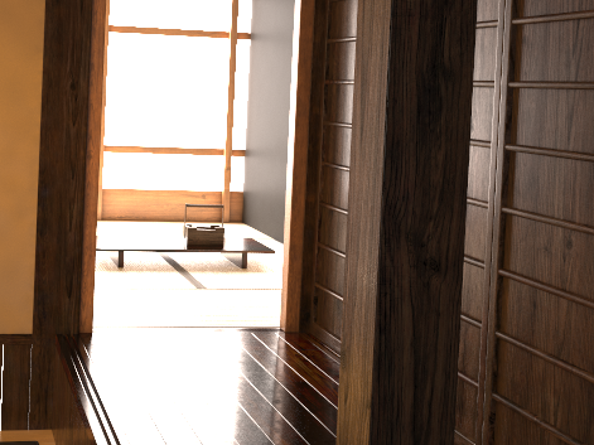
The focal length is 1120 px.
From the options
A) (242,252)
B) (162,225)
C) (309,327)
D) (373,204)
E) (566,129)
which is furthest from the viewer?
(162,225)

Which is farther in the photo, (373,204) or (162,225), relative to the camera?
(162,225)

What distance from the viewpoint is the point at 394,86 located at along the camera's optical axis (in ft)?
4.14

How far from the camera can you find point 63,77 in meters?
4.94

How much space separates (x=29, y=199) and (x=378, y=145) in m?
3.91

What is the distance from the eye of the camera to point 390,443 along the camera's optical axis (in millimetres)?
1314

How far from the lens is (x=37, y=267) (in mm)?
5012

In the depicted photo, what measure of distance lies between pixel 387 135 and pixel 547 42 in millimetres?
2134

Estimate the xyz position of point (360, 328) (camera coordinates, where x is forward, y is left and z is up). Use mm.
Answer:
(1336, -73, -123)

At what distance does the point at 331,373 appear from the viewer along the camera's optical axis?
4.68 metres

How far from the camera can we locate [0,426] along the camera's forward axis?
5057mm

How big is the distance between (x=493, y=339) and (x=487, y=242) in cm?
30

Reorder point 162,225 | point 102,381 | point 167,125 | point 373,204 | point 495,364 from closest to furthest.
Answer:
point 373,204 < point 495,364 < point 102,381 < point 162,225 < point 167,125

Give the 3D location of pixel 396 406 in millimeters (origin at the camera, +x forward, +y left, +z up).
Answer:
(1311, -112, -208)

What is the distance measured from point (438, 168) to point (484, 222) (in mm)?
2394

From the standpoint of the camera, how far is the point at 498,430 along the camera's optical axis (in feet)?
11.7

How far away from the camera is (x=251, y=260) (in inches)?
299

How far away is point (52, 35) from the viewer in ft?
16.1

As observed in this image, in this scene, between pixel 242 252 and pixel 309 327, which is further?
pixel 242 252

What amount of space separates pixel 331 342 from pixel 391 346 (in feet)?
12.6

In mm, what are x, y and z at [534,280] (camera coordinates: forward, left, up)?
(3325, -682, -164)

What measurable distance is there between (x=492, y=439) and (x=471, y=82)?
2473 millimetres

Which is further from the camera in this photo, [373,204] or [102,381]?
[102,381]
